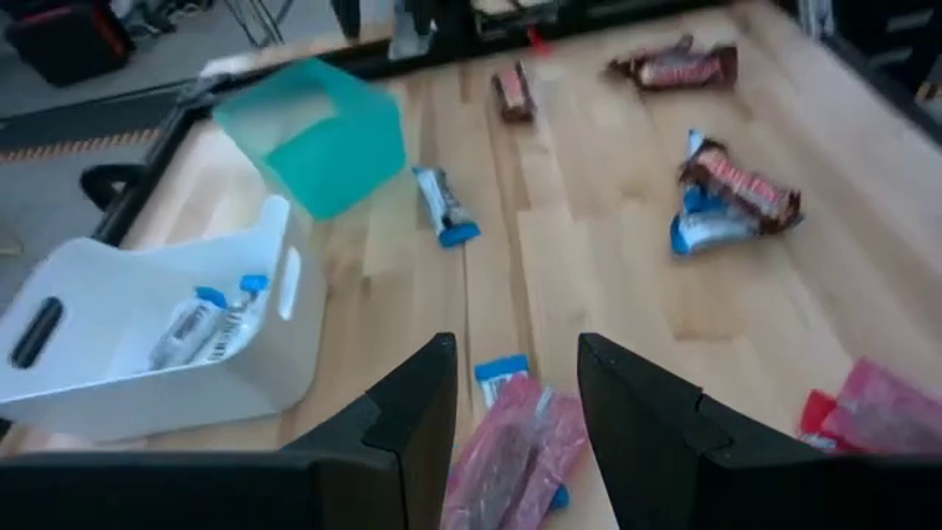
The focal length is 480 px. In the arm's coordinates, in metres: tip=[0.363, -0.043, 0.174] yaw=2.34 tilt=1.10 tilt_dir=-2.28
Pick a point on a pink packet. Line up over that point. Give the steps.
Pink packet: at (515, 448)
Going straight down, the gripper lands: below the picture
Error right in the picture ≈ -0.019 m
Error up in the picture ≈ 0.045 m
Picture right, in the arm's axes = (cos(yaw), sin(yaw)) = (cos(2.34), sin(2.34)) = (-0.696, 0.718)
Picture up, in the arm's axes = (-sin(yaw), cos(yaw)) = (-0.718, -0.696)
Move = error right · picture right + error up · picture up = -0.019 · (-0.696, 0.718) + 0.045 · (-0.718, -0.696) = (-0.019, -0.045) m
New position = tip + move = (0.363, -0.043) + (-0.019, -0.045) = (0.344, -0.088) m
Distance to move = √((-0.019)² + (-0.045)²) = 0.049 m
Already lined up (within 0.02 m)? 0.049 ≥ 0.02, so no
